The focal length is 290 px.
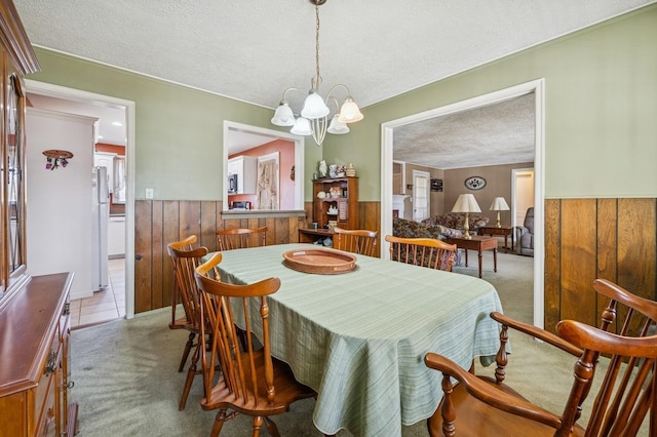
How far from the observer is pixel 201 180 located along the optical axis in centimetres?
322

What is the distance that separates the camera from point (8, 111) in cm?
115

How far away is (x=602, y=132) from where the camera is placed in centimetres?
205

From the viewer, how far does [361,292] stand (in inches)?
50.4

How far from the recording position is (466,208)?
449 cm

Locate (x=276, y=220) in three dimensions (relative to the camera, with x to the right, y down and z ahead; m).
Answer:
(-0.70, 0.02, 3.84)

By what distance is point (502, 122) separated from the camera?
4324 millimetres

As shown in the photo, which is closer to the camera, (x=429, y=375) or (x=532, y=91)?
(x=429, y=375)

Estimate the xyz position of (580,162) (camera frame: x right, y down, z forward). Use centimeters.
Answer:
(190, -42, 214)

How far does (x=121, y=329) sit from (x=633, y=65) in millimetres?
4447

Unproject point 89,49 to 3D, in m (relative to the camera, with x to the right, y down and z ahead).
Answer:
(-2.00, -1.41, 2.38)

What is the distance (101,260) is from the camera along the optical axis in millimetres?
3738

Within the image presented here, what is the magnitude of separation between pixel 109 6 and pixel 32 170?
2233 mm

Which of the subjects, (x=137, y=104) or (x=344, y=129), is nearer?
(x=344, y=129)

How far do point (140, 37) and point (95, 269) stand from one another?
9.50 ft

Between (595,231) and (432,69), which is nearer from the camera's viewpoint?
(595,231)

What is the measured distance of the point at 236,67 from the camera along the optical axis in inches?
105

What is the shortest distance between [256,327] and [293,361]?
1.06 ft

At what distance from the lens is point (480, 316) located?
122cm

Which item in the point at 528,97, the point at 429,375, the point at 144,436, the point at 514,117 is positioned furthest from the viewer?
the point at 514,117

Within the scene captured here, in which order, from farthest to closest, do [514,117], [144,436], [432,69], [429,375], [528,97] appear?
1. [514,117]
2. [528,97]
3. [432,69]
4. [144,436]
5. [429,375]

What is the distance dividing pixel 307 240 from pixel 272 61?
7.75 feet

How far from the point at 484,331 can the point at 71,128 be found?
14.4 ft
